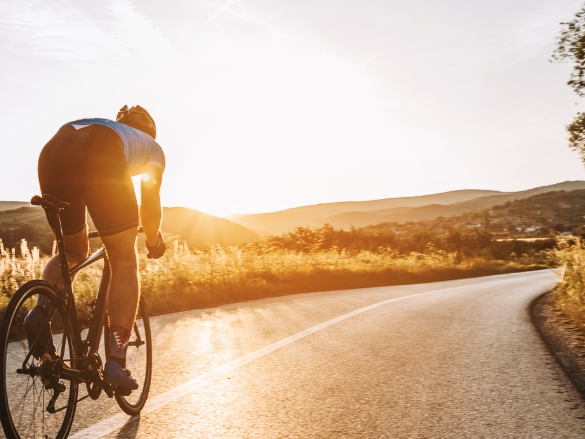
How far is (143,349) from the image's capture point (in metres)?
4.19

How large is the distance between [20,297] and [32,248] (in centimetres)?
793

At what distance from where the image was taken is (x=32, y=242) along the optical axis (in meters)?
11.9

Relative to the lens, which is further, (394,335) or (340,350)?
(394,335)

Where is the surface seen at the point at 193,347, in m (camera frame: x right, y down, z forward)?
(-0.94, 1.21, 6.30)

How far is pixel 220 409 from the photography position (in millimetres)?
4048

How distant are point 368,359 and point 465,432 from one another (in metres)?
2.21

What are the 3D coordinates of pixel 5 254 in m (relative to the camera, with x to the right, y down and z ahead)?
(-4.21, 0.51, 9.46)

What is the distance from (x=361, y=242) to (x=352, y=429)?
3060 centimetres

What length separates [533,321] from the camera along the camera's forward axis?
961 centimetres

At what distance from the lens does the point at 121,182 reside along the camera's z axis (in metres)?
3.35

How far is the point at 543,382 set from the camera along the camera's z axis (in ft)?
17.6

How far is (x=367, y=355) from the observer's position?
628 centimetres

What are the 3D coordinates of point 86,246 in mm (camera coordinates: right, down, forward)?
(-1108, 145, 3532)

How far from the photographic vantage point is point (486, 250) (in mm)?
45549

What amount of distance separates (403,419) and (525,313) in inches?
282

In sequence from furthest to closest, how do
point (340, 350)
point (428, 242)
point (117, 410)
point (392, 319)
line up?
point (428, 242), point (392, 319), point (340, 350), point (117, 410)

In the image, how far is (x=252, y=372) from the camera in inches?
206

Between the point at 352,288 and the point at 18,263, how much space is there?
11.0m

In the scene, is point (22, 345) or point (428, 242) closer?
point (22, 345)

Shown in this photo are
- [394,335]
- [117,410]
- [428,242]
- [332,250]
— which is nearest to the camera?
[117,410]

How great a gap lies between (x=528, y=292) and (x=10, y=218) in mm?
30217

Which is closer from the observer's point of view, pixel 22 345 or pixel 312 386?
pixel 22 345
